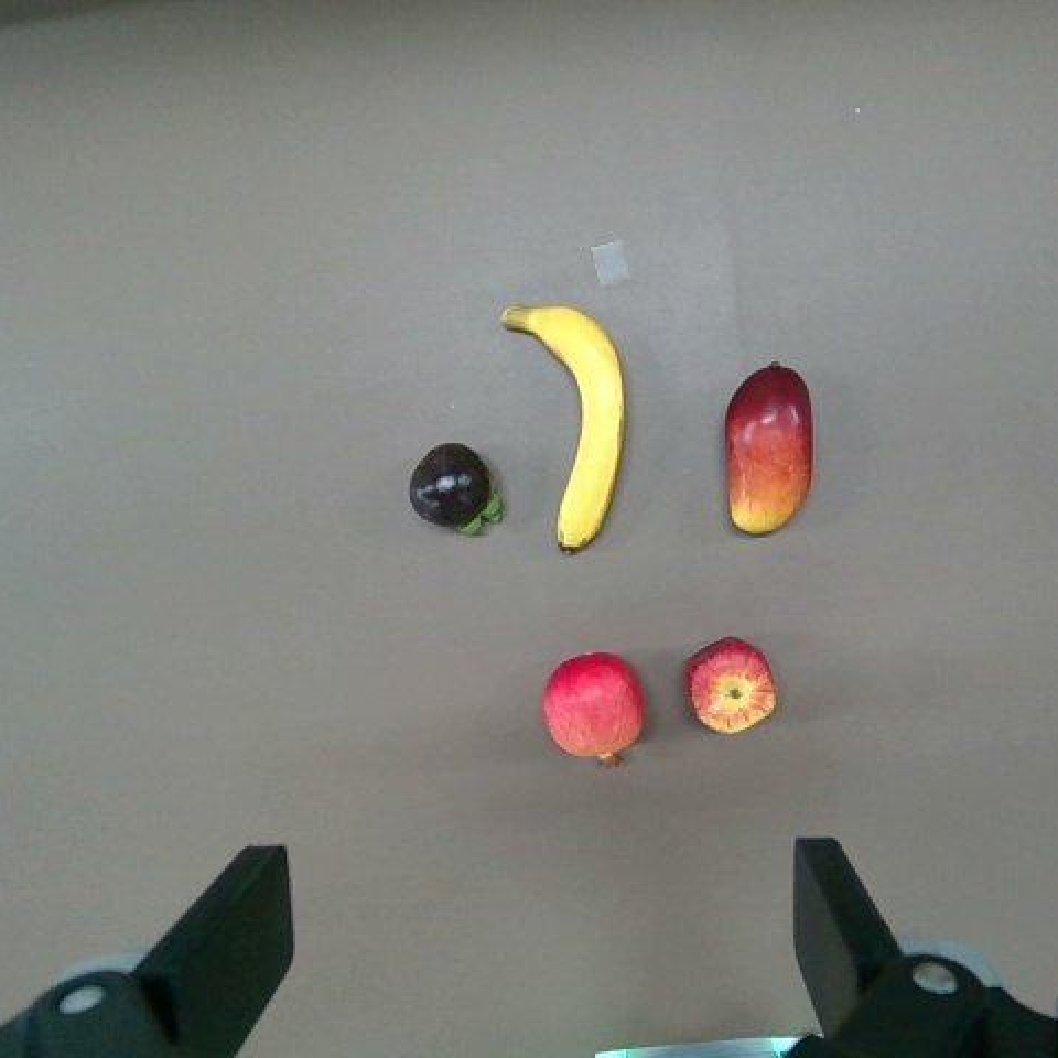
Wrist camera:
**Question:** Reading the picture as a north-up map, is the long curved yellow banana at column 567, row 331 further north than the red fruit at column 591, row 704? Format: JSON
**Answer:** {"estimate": "yes"}

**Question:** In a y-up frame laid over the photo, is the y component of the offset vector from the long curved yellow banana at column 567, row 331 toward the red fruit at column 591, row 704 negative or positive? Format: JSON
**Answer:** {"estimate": "negative"}

